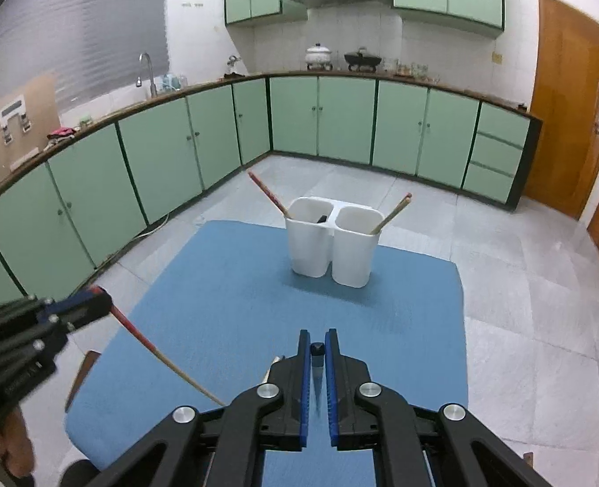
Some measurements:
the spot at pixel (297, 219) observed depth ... 46 centimeters
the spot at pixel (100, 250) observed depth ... 125 centimeters
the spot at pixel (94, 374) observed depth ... 33 centimeters
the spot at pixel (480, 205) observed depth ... 170 centimeters
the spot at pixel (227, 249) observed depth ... 56 centimeters
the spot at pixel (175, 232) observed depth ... 155 centimeters
